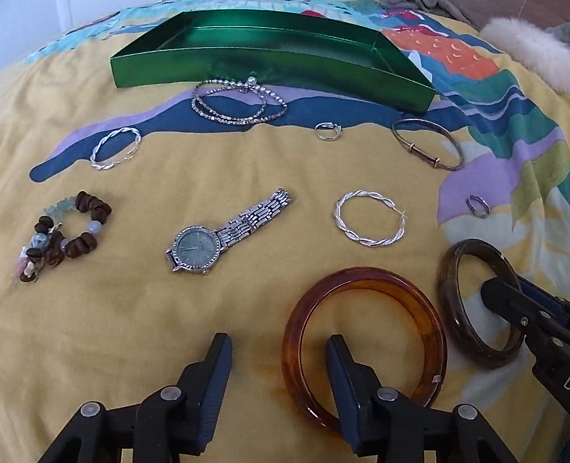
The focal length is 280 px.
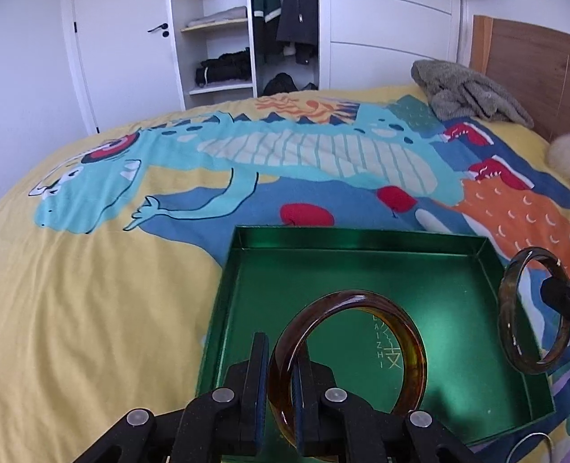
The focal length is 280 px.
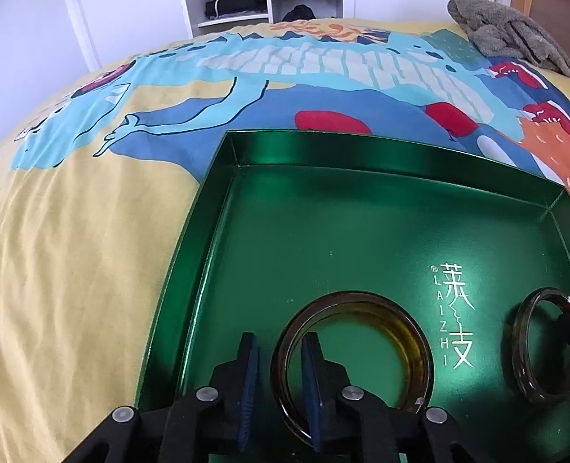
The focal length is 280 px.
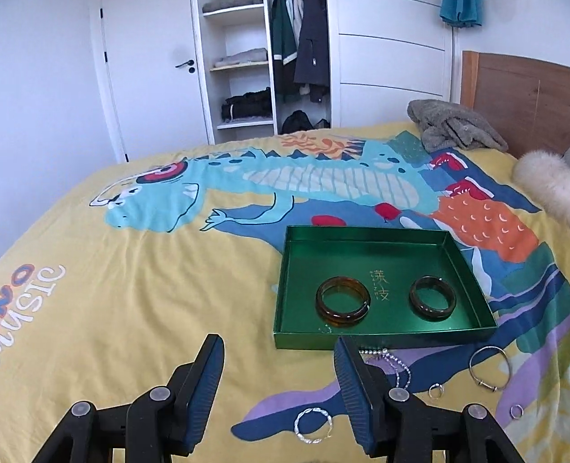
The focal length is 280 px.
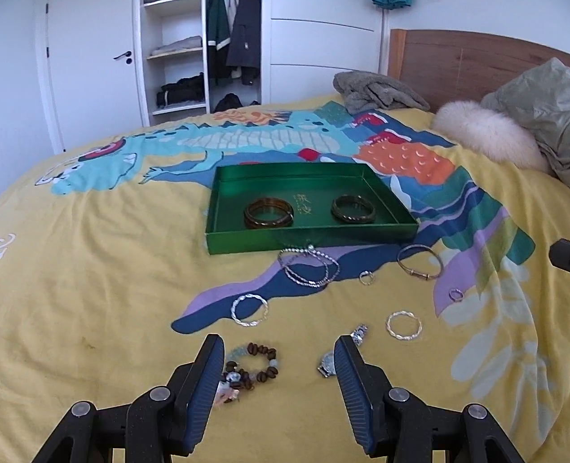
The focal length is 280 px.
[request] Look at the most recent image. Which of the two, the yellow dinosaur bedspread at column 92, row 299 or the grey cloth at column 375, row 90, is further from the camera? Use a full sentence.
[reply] Of the yellow dinosaur bedspread at column 92, row 299 and the grey cloth at column 375, row 90, the one sitting further away is the grey cloth.
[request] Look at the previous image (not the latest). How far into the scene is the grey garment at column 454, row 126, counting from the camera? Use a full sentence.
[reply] The grey garment at column 454, row 126 sits 0.71 m from the camera.
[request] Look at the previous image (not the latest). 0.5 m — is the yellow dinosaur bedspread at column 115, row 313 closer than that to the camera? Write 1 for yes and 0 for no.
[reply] 1
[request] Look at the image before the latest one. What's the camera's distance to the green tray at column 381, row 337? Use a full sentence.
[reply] The distance between the lens and the green tray at column 381, row 337 is 0.29 m.
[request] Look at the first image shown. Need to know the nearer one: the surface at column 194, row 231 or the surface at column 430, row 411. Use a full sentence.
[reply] The nearer to the camera, of the surface at column 194, row 231 and the surface at column 430, row 411, is the surface at column 430, row 411.
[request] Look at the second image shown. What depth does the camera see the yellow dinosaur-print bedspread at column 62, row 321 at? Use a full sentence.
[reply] The camera's distance to the yellow dinosaur-print bedspread at column 62, row 321 comes out to 0.22 m.
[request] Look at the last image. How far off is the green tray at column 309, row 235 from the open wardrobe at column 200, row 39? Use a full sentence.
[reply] The estimated distance from the green tray at column 309, row 235 to the open wardrobe at column 200, row 39 is 1.68 m.
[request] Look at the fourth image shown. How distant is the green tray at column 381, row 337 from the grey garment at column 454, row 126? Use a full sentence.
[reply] The distance separating the grey garment at column 454, row 126 and the green tray at column 381, row 337 is roughly 0.76 m.
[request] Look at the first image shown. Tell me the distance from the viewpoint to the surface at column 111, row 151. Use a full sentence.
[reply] The camera's distance to the surface at column 111, row 151 comes out to 0.16 m.
